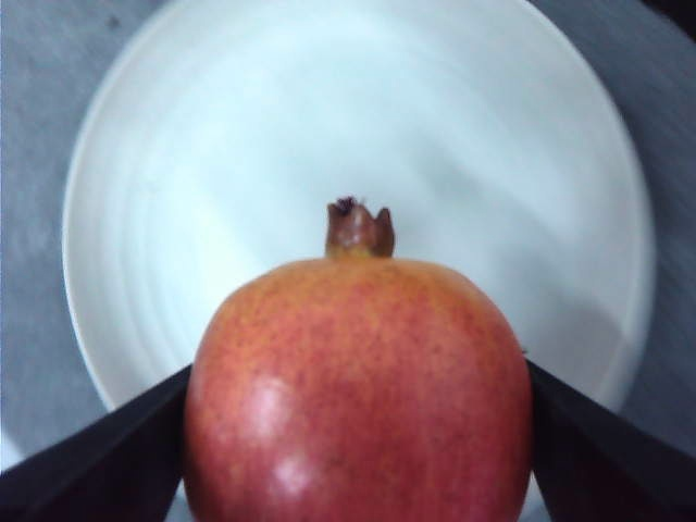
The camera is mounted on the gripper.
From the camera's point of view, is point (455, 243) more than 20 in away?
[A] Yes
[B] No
[B]

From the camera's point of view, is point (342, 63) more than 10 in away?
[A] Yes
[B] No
[B]

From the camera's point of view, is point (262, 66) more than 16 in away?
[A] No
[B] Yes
[A]

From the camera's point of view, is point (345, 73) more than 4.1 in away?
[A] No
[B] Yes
[B]

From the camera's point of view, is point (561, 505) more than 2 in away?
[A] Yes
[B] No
[A]

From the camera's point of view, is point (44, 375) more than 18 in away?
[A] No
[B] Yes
[A]

